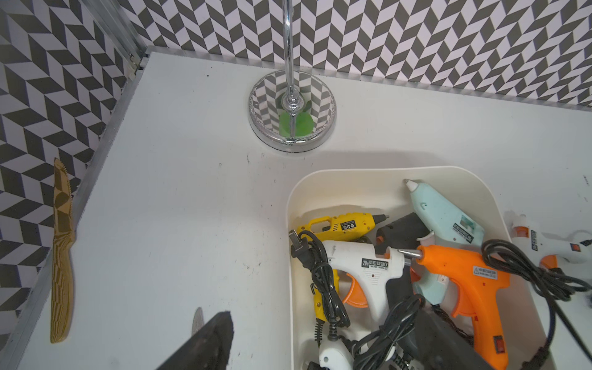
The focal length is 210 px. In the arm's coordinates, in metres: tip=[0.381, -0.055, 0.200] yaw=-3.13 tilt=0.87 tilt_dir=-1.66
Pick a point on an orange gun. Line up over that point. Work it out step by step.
Orange gun: pixel (478, 280)
Going straight down, the gripper lands at: (290, 294)
Gap right in the image ≈ 0.201 m
Gap up in the image ≈ 0.014 m
Image right, in the arm's axes = (cos(yaw), sin(yaw)) = (cos(-3.13), sin(-3.13)) = (-1.000, -0.012)
Image up, in the arm's axes = (-sin(yaw), cos(yaw)) = (0.012, -1.000)
Move = gap right × image right + gap up × image up = 0.201 × (-1.000, -0.012) + 0.014 × (0.012, -1.000) = (-0.201, -0.016) m
New position = tip + move = (0.381, -0.055) + (-0.201, -0.016) = (0.180, -0.071) m
Distance to move = √((-0.201)² + (-0.016)²) = 0.202 m
Lined up before moving (within 0.02 m)? 0.202 ≥ 0.02, so no
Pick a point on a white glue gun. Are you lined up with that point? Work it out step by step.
White glue gun: pixel (539, 247)
Going straight down, the gripper lands at: (290, 294)
Gap right in the image ≈ 0.353 m
Gap up in the image ≈ 0.055 m
Image right, in the arm's axes = (cos(yaw), sin(yaw)) = (cos(-3.13), sin(-3.13)) = (-1.000, -0.012)
Image up, in the arm's axes = (-sin(yaw), cos(yaw)) = (0.012, -1.000)
Move = gap right × image right + gap up × image up = 0.353 × (-1.000, -0.012) + 0.055 × (0.012, -1.000) = (-0.352, -0.059) m
New position = tip + move = (0.381, -0.055) + (-0.352, -0.059) = (0.029, -0.114) m
Distance to move = √((-0.352)² + (-0.059)²) = 0.357 m
Lined up (within 0.02 m)? 0.357 ≥ 0.02, so no
